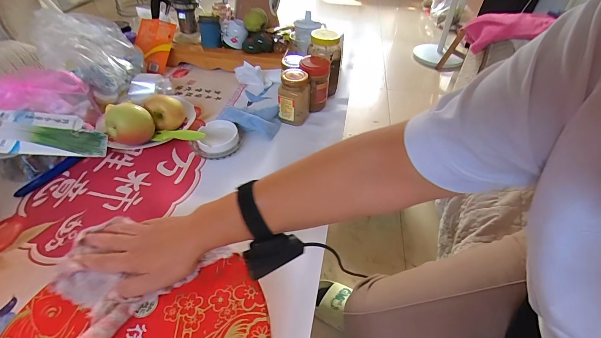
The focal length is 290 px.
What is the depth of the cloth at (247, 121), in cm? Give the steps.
Endpoints: (224, 108), (279, 130)
Physical size ≈ 13.4 cm
Size in the image = √((279 − 224)² + (130 − 108)²) = 59 px
Depth = focal length × physical size ÷ size in the image = 290 × 13.4 ÷ 59 = 65.9 cm
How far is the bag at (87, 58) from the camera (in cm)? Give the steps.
Endpoints: (33, 18), (142, 71)
Physical size ≈ 27.8 cm
Size in the image = √((142 − 33)² + (71 − 18)²) = 121 px
Depth = focal length × physical size ÷ size in the image = 290 × 27.8 ÷ 121 = 66.6 cm
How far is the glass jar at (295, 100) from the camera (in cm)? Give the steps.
Endpoints: (295, 68), (292, 125)
Physical size ≈ 13.0 cm
Size in the image = √((295 − 292)² + (125 − 68)²) = 57 px
Depth = focal length × physical size ÷ size in the image = 290 × 13.0 ÷ 57 = 66.1 cm
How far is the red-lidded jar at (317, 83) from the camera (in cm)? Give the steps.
Endpoints: (308, 55), (320, 110)
Physical size ≈ 13.7 cm
Size in the image = √((320 − 308)² + (110 − 55)²) = 56 px
Depth = focal length × physical size ÷ size in the image = 290 × 13.7 ÷ 56 = 70.9 cm
